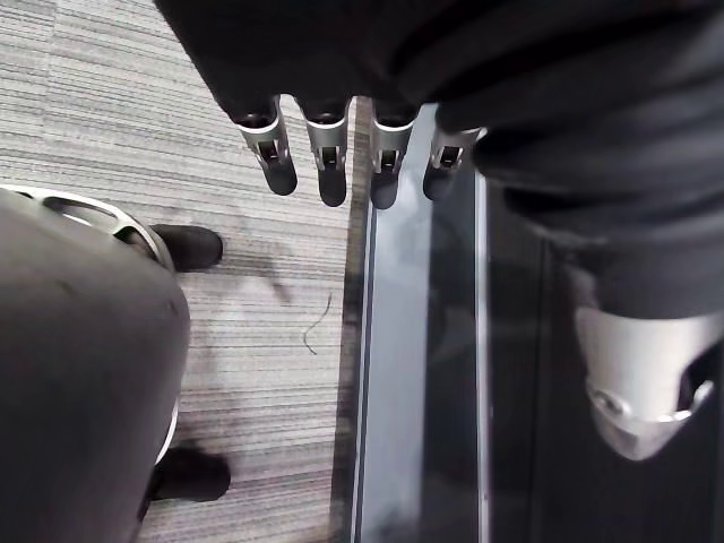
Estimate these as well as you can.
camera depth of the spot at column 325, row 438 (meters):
0.621
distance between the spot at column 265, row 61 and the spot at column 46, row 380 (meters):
0.119
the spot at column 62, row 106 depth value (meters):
0.486
